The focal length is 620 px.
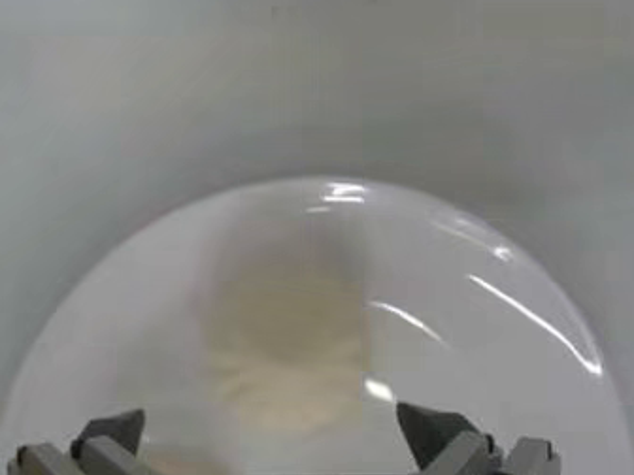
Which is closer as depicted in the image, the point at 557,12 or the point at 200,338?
the point at 200,338

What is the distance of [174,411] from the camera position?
296 mm

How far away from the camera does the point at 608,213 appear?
34.6 cm

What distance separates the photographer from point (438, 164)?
332 millimetres

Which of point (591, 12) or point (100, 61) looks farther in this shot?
point (591, 12)

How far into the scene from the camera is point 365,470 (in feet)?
1.028

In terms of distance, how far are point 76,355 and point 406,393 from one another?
16.3 centimetres

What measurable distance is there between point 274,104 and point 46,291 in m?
0.147

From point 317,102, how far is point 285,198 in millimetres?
60

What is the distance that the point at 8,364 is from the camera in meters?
0.288

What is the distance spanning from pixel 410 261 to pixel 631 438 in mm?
159

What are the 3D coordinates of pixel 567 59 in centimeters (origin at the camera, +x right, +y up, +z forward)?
(12.8, 9.2, 34.5)

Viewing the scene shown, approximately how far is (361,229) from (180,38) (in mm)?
131

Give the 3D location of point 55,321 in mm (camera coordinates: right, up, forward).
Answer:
(-120, -38, 272)

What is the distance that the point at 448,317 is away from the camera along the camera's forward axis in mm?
317

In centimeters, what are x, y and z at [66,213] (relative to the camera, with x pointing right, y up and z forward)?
(-12.4, 1.2, 29.7)

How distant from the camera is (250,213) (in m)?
0.291

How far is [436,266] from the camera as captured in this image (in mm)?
311

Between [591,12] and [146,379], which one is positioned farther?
[591,12]

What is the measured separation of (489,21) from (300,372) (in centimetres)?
20.5

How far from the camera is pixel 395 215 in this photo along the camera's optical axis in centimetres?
30.3
